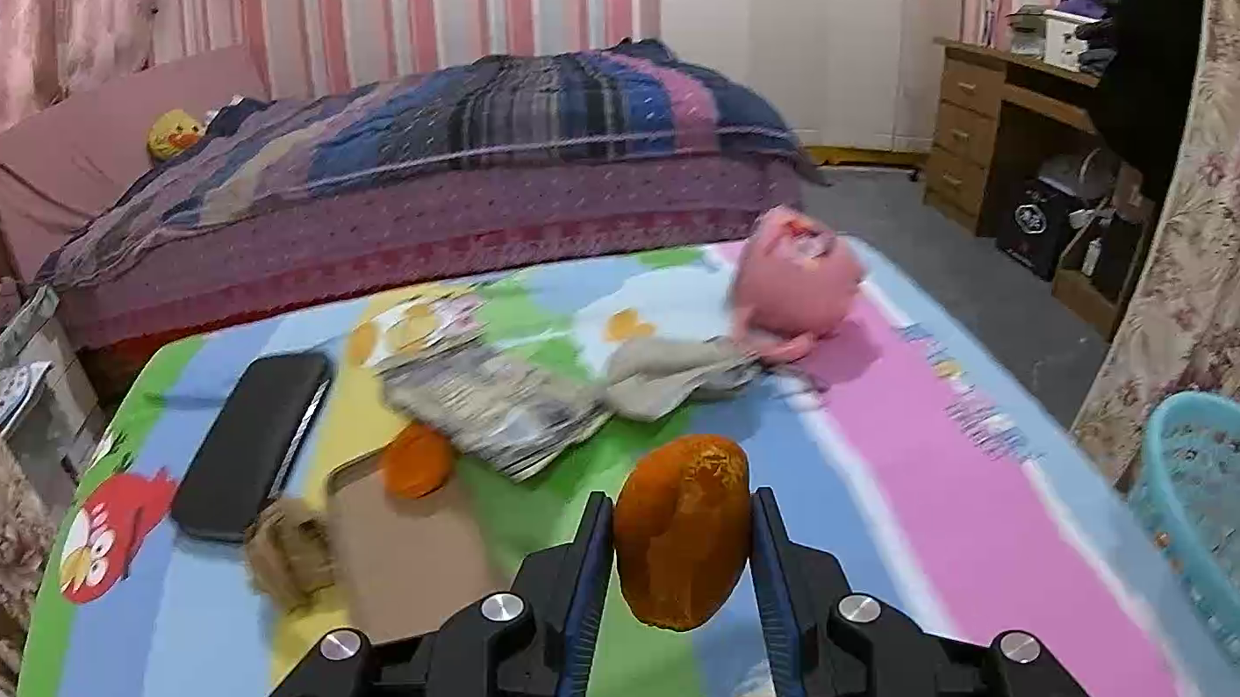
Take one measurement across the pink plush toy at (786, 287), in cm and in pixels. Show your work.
True size ≈ 7.4 cm
Edge pixels: (739, 261), (841, 319)
Apparent size = sqrt((841 - 739)^2 + (319 - 261)^2) = 117 px
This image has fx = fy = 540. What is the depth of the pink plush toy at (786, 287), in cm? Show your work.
Depth = focal length * true size / apparent size = 540 * 7.4 / 117 = 34.2 cm
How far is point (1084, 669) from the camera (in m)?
0.161
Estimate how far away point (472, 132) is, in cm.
92.1
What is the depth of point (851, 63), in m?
2.174
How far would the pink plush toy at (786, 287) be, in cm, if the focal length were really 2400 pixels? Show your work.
Depth = focal length * true size / apparent size = 2400 * 7.4 / 117 = 151.8 cm
